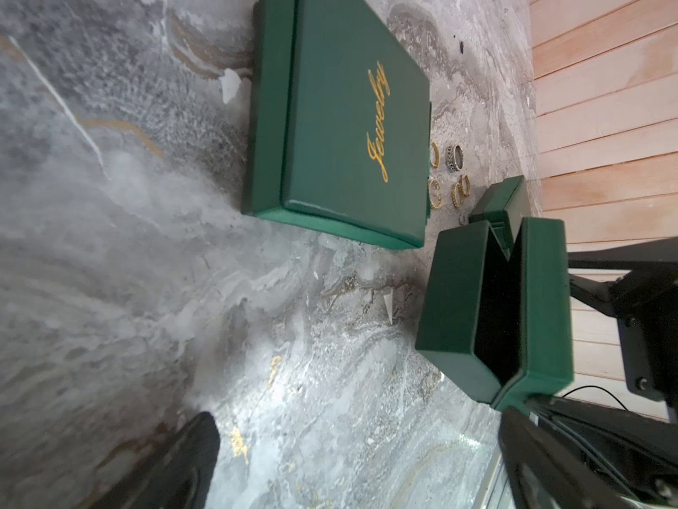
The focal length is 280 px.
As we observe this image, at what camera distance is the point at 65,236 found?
7.8cm

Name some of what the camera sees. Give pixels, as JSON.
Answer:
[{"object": "rings", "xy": [455, 158]}]

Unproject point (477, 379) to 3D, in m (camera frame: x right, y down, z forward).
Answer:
(0.075, 0.063, 0.147)

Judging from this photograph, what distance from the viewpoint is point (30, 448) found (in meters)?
0.072

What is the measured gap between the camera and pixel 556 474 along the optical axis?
0.064 m

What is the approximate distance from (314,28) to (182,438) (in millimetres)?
121

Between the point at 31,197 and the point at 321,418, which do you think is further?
the point at 321,418

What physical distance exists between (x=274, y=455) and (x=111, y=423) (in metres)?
0.060

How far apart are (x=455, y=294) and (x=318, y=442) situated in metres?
0.095

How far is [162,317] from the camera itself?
0.302 ft

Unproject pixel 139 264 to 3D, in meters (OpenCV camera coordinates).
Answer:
(-0.059, 0.003, 0.089)

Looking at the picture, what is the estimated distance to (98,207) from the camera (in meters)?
0.083

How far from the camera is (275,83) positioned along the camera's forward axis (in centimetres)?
9.3

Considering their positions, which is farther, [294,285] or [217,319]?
[294,285]

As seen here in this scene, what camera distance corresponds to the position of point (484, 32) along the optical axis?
0.317 metres

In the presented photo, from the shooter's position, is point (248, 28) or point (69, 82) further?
point (248, 28)

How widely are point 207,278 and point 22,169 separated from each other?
49 mm

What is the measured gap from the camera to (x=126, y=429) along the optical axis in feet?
0.278
